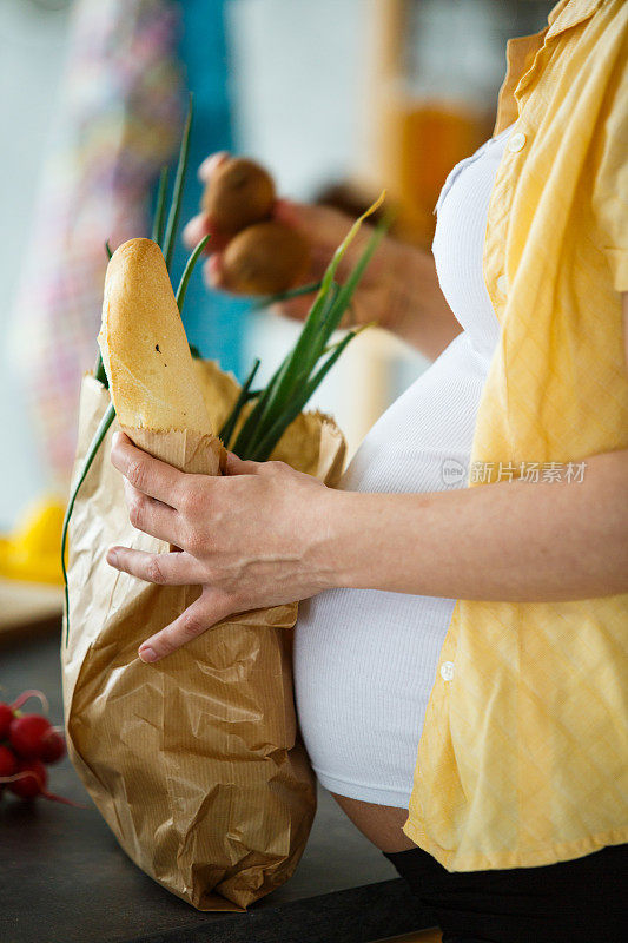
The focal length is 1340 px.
Query: i need the depth for point (378, 610)
Report lengths in m. Answer in a sentence.
Result: It's about 0.780 m away.
Query: What depth does the camera see the crumpled paper bag at pixel (189, 705) at, in m? Tell me briefly.
Result: Maybe 0.806 m.
Query: Camera-to-baguette range, in m? Tell me briefly.
Result: Roughly 0.752 m.
Query: For this image, is the camera closer to point (131, 613) or not, when compared with the kiwi fruit at pixel (265, 259)?
Result: Yes.
Query: Guess how far point (396, 671) is from the lens. Report lengths in m. Answer in a sentence.
Result: That's 0.766 m.
Query: Say the depth of point (392, 737). Report lengths in m. Answer in a sentence.
Result: I'd estimate 0.771 m.
Query: Checking: how far is the crumpled paper bag at pixel (189, 705) from point (378, 610), in m? Answer in a sentence.
Result: I'd say 0.131 m.
